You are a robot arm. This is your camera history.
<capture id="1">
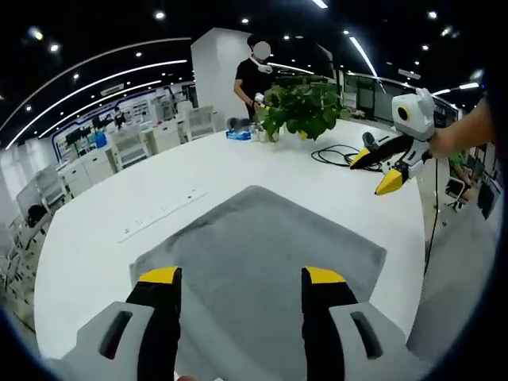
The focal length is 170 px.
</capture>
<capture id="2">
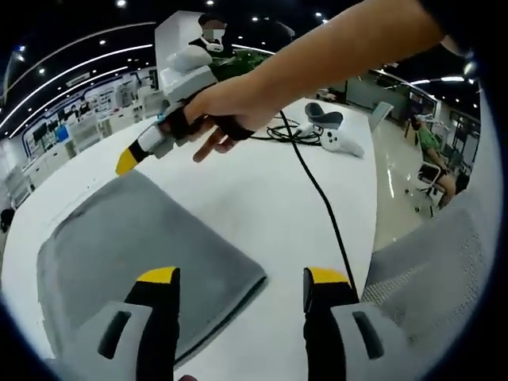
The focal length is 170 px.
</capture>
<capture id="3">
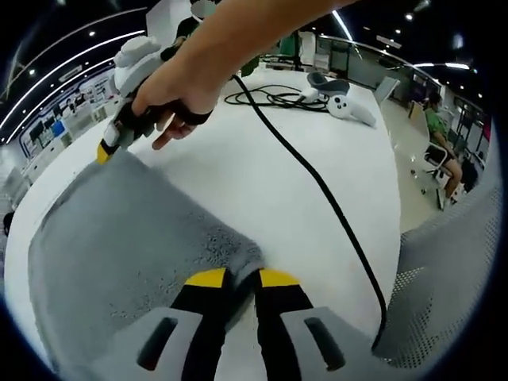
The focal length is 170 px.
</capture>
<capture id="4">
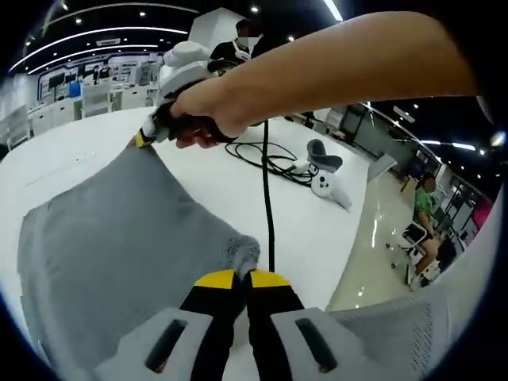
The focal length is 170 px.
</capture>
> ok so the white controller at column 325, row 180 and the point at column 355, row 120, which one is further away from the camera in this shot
The point at column 355, row 120.
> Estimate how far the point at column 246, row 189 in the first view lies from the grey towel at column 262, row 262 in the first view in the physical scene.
21.2 cm.
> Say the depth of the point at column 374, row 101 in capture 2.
428.0 cm.
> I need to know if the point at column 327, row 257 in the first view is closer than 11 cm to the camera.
No.
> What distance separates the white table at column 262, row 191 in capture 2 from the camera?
28.8 cm.
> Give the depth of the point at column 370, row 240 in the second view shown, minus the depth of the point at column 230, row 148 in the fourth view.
-32.9 cm.
